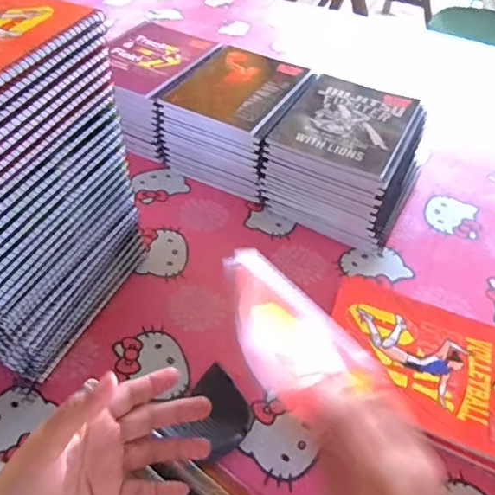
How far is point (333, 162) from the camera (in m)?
0.647
